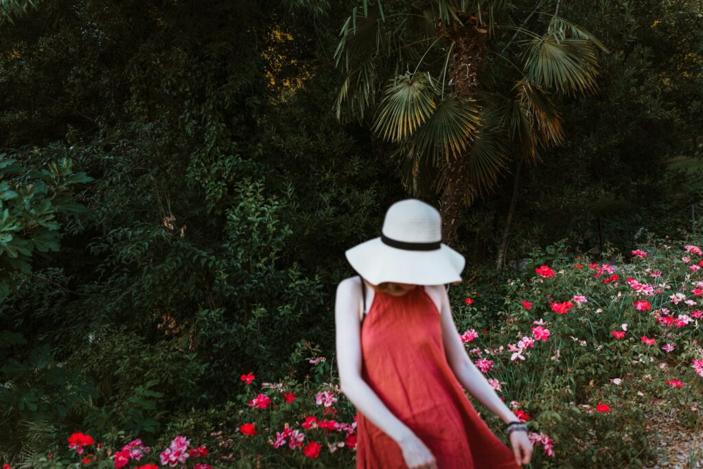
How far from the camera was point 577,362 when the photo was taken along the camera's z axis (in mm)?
3781

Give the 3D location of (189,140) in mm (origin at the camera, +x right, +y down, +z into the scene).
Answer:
(-2123, -1235, 7020)

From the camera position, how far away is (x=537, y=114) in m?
5.87

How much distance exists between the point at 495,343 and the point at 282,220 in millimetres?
3154

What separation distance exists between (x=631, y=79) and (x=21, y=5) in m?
8.80

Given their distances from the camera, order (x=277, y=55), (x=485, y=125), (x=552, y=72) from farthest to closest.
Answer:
(x=277, y=55) → (x=485, y=125) → (x=552, y=72)

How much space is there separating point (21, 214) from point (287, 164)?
474 cm

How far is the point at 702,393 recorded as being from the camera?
360cm

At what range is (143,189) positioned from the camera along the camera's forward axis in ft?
19.7

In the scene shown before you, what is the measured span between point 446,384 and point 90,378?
180 inches

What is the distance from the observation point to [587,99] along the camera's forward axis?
8656 mm

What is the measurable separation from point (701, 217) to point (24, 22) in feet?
37.4

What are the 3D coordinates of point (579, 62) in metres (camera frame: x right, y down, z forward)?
(2.30, -1.73, 5.39)

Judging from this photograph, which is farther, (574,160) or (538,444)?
(574,160)

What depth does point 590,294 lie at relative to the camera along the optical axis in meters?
4.87

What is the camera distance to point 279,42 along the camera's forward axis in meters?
8.18

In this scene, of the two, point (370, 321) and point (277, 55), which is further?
point (277, 55)

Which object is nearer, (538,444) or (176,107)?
(538,444)

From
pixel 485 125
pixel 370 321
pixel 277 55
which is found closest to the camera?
pixel 370 321

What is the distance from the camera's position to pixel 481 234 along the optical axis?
8586 millimetres

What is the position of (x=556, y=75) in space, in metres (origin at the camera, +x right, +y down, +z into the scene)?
(2.05, -1.58, 5.34)

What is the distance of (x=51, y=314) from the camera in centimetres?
749

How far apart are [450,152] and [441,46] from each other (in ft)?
4.91
